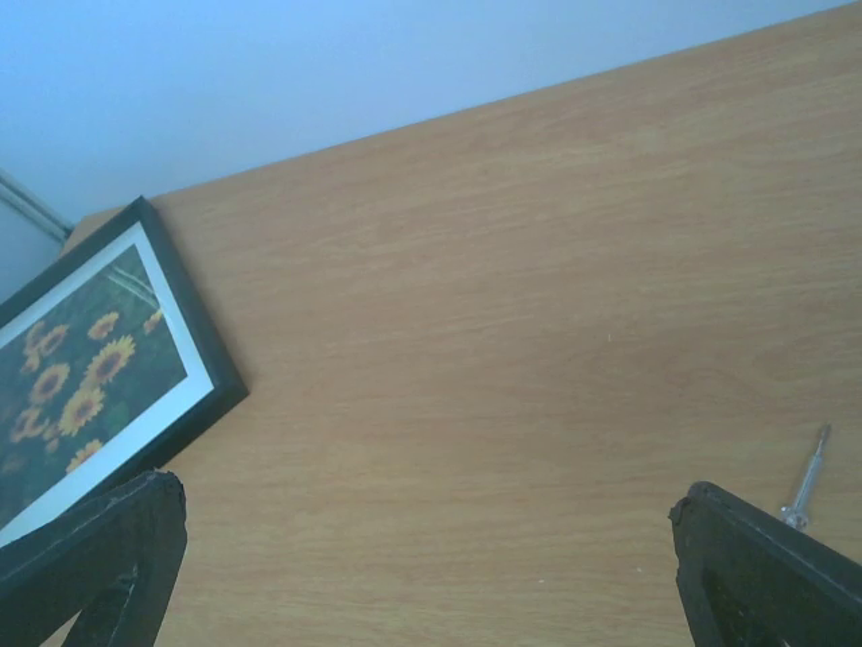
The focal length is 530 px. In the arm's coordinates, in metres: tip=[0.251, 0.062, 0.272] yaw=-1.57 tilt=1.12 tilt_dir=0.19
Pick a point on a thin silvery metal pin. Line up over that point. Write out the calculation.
Thin silvery metal pin: at (806, 479)
Spot straight below the gripper: (602, 644)
Offset right in the picture ≈ 0.127 m
Offset up in the picture ≈ 0.076 m
Picture right, in the arm's axes = (cos(yaw), sin(yaw)) = (cos(-1.57), sin(-1.57)) = (0.001, -1.000)
Picture up, in the arm's axes = (-sin(yaw), cos(yaw)) = (1.000, 0.001)
Move = offset right × picture right + offset up × picture up = 0.127 × (0.001, -1.000) + 0.076 × (1.000, 0.001) = (0.076, -0.127) m
Goal = tip + move = (0.251, 0.062) + (0.076, -0.127) = (0.327, -0.065) m
Distance to move = √(0.076² + (-0.127)²) = 0.148 m
Lined up before the move (within 0.02 m)? 0.148 ≥ 0.02, so no
